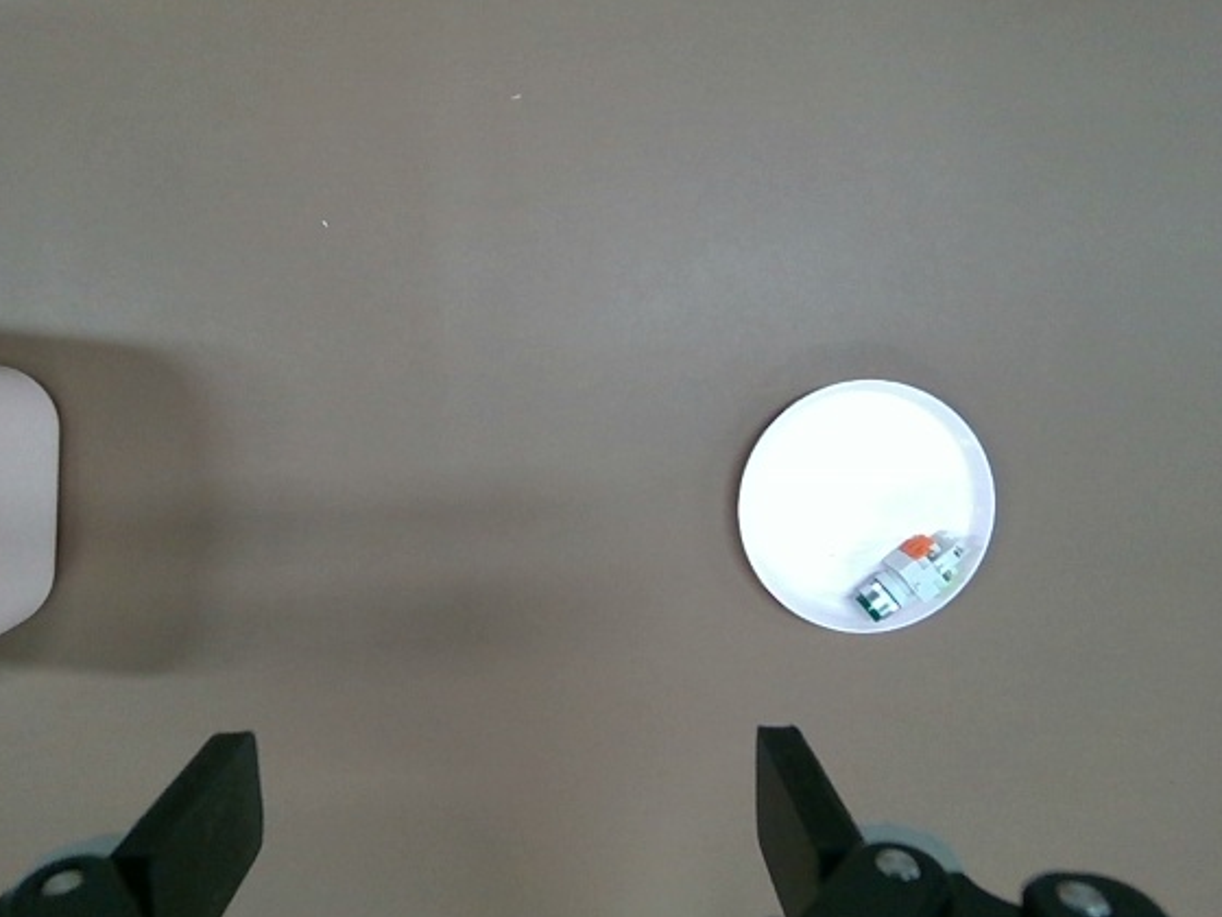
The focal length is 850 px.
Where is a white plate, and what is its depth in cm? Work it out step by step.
Location: (867, 466)
Opposite edges: (738, 506), (993, 506)
Apparent size = 993 - 738 = 255 px
Actual size ≈ 18.5 cm
Distance from the camera = focal length × actual size / apparent size = 850 × 18.5 / 255 = 61.7 cm
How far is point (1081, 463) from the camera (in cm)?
61.8
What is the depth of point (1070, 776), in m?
0.635
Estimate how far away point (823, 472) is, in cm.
61.9
